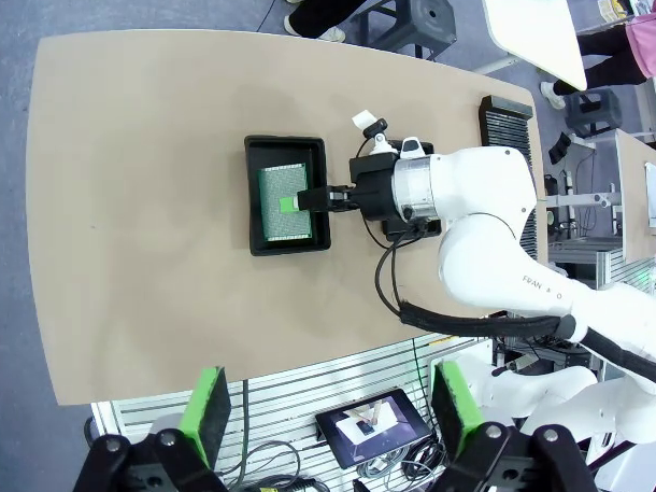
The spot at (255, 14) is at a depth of 1.458m.
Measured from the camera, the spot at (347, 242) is 0.701m away.
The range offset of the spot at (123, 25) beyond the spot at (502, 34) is 0.296m.
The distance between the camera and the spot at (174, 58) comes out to 0.548m.
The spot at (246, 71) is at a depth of 0.605m.
